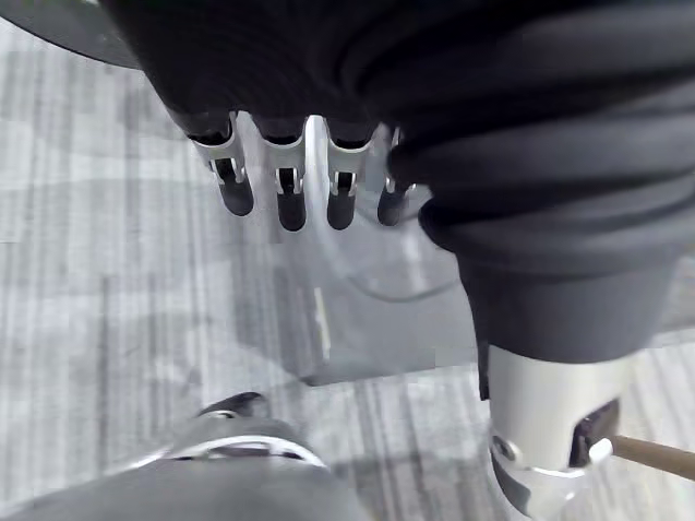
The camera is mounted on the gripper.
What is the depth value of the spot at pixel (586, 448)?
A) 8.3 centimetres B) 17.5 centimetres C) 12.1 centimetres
A
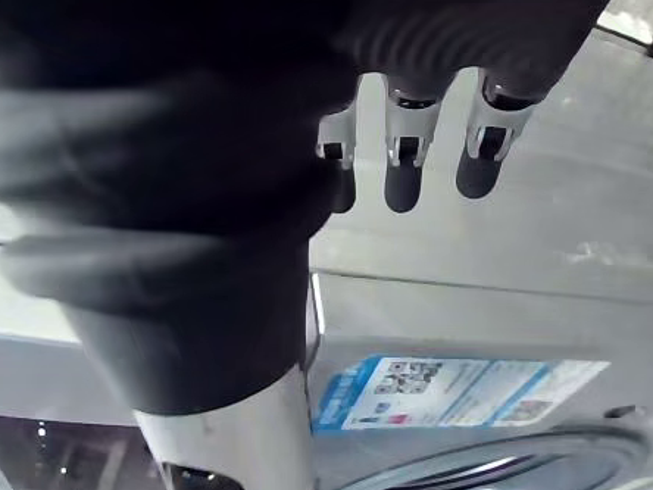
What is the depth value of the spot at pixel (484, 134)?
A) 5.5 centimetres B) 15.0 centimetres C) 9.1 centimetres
B
